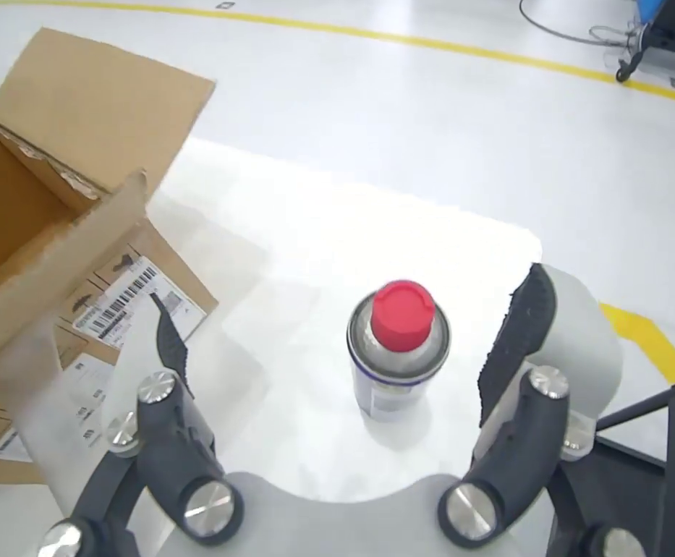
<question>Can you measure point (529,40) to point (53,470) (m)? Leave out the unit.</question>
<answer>2.817</answer>
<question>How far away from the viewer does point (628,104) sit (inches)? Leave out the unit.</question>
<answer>64.2</answer>
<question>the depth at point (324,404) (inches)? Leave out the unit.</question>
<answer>13.4</answer>
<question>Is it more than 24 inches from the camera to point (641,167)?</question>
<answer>Yes</answer>
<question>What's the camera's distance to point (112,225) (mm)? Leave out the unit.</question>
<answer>173</answer>
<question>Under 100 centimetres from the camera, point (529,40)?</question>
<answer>No</answer>
